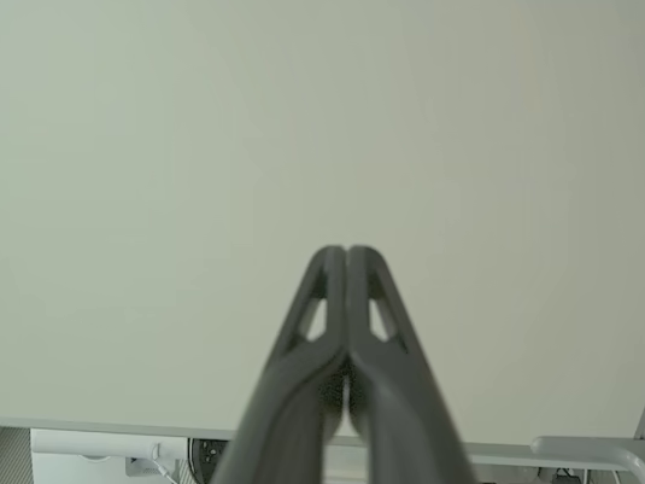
the spot at (408, 150) depth: 722 millimeters
estimated 3D distance, the spot at (622, 150) to the spot at (408, 150): 262 millimeters
spatial distance the spot at (193, 86) to the spot at (76, 436): 699 millimeters
lens-to-spot at (540, 408) distance: 932 millimeters
distance the spot at (540, 408) to the spot at (179, 116): 705 millimeters
the spot at (76, 436) camera range: 1063 millimeters
